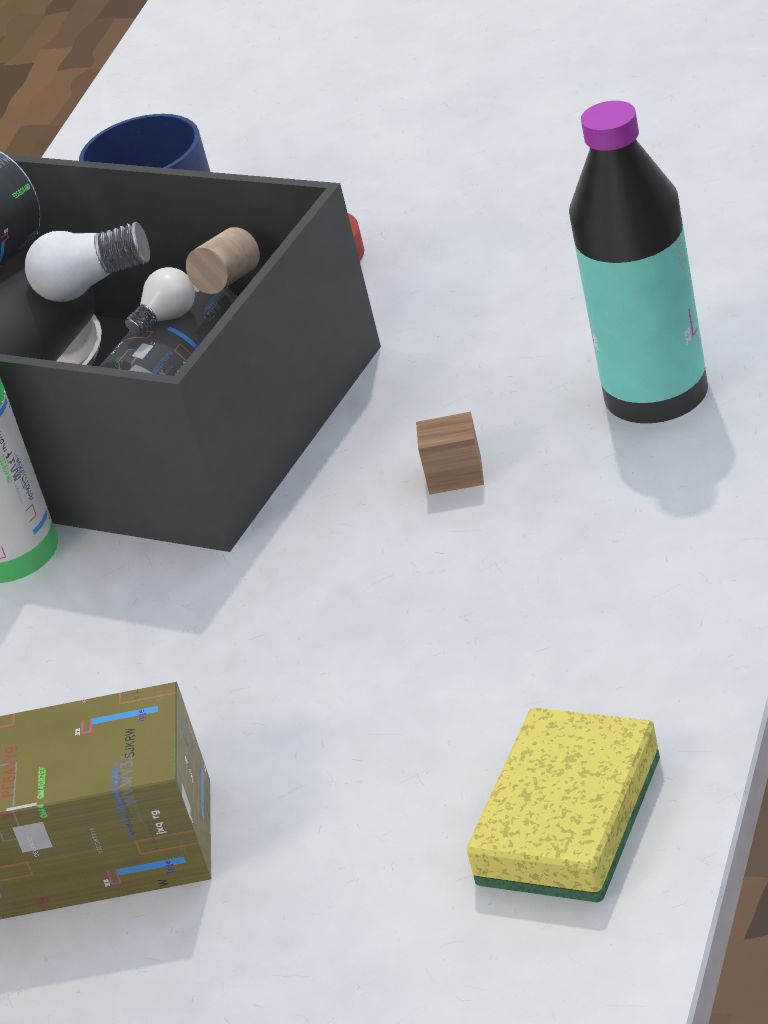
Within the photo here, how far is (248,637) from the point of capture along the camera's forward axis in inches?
57.06

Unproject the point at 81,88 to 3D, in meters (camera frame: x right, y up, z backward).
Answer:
(-0.428, 0.599, -3.750)

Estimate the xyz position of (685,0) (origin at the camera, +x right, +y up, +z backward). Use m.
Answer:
(0.217, 0.368, -1.905)

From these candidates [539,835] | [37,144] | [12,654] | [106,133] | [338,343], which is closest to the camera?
[539,835]

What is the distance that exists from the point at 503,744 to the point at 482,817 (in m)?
0.080

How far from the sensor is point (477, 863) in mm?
1258

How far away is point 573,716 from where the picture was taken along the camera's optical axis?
1.311 m

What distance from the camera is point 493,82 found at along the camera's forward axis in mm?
1869

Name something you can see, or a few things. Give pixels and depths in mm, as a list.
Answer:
- sponge (564,804): 1264 mm
- bottle (635,274): 1462 mm

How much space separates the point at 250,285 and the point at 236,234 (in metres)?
0.096

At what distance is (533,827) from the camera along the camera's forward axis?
4.123ft

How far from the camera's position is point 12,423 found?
1493 millimetres

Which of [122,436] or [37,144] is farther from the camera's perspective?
[37,144]

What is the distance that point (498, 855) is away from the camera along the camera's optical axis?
124.9 cm

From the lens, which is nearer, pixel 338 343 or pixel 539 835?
pixel 539 835

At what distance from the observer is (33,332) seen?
158.8 cm

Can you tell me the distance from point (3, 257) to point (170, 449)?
8.52 inches

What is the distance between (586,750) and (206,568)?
0.304m
